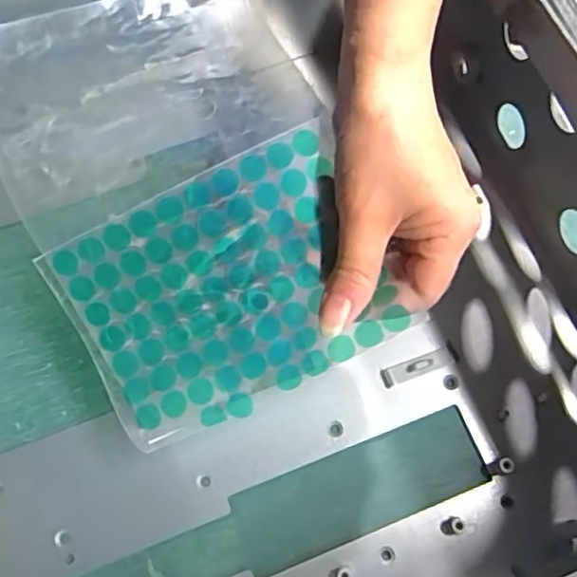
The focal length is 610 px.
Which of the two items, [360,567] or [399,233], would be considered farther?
[360,567]

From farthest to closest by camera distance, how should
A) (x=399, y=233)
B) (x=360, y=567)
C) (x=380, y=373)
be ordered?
(x=380, y=373), (x=360, y=567), (x=399, y=233)

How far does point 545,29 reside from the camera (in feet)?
0.847

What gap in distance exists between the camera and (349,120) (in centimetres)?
24.3

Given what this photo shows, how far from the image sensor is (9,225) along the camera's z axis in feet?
1.200

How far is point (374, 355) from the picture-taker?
337 mm

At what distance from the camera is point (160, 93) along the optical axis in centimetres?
27.5

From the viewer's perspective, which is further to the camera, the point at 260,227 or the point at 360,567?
the point at 360,567

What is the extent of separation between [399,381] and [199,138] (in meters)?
0.165

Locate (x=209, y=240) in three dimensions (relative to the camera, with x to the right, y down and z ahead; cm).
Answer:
(-3.4, -2.0, 26.0)

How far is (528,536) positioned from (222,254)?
205 mm

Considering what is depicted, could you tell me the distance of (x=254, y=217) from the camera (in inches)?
10.20

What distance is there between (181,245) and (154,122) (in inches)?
2.22

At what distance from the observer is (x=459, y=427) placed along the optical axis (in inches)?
12.82

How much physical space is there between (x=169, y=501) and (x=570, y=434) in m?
0.212

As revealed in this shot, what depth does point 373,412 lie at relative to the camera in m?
0.328

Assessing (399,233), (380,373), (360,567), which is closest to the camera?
(399,233)

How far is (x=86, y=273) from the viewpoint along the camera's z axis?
0.264 m

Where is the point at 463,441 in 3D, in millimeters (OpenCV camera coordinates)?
(92, 81, 323)

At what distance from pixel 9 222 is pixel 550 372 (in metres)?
0.324

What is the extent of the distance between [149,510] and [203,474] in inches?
1.26

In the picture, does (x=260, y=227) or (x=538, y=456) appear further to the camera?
(x=538, y=456)

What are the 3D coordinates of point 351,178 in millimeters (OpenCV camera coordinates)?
(25, -43, 239)
